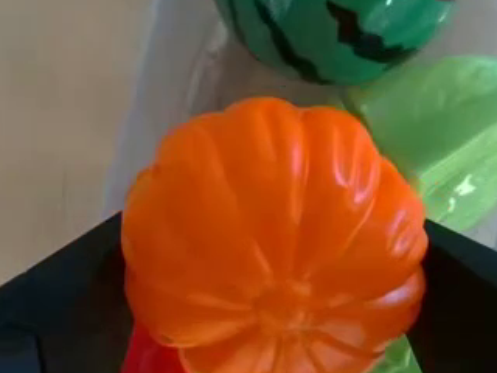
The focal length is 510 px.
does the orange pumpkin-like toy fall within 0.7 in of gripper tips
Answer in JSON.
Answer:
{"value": false}
